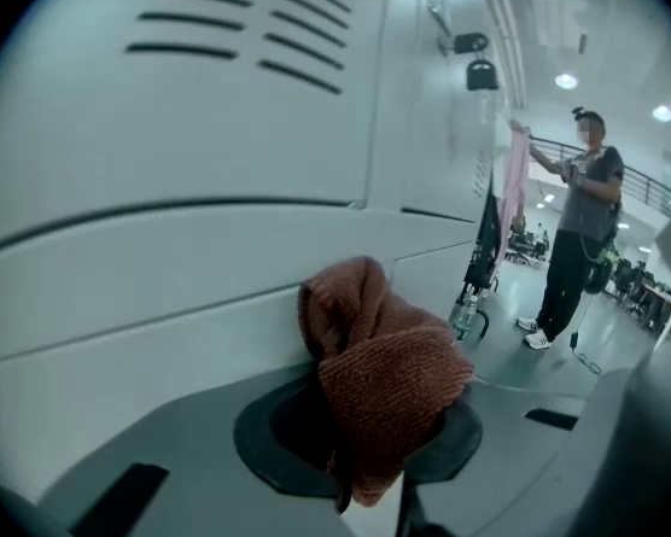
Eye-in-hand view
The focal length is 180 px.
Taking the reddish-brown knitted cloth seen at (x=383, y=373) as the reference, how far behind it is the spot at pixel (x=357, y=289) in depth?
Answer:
approximately 3.3cm
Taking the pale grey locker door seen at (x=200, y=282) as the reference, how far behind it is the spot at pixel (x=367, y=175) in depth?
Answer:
approximately 3.1cm
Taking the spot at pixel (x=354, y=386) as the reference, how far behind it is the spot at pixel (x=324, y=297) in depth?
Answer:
approximately 2.4cm
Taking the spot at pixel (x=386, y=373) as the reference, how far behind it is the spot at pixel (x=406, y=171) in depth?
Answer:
approximately 4.0cm
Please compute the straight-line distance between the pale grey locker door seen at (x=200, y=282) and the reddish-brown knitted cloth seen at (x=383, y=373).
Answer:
approximately 7.6cm
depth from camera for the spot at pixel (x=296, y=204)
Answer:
approximately 7.1cm
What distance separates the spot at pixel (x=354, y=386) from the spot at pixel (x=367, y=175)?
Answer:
approximately 9.9cm
